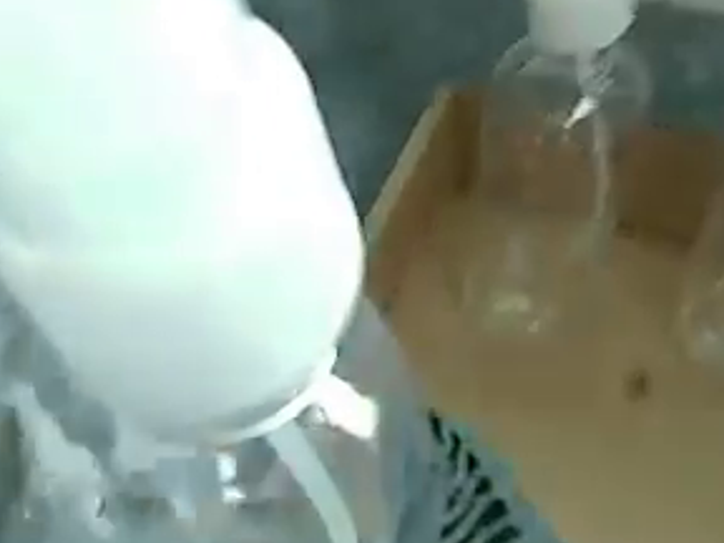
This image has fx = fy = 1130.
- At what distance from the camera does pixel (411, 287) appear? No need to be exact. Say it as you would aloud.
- thirty-six centimetres
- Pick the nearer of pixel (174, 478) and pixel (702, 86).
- pixel (174, 478)
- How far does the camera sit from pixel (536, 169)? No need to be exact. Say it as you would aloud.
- thirty-four centimetres
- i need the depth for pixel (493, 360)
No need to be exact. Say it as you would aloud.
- thirty-five centimetres
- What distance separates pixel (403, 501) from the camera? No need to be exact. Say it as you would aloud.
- eleven centimetres
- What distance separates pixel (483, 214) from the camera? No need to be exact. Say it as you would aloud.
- thirty-eight centimetres
